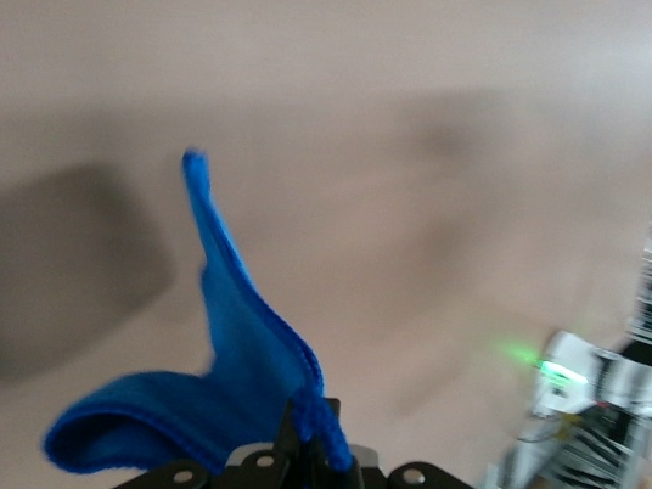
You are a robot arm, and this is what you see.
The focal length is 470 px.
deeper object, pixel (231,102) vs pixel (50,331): pixel (231,102)
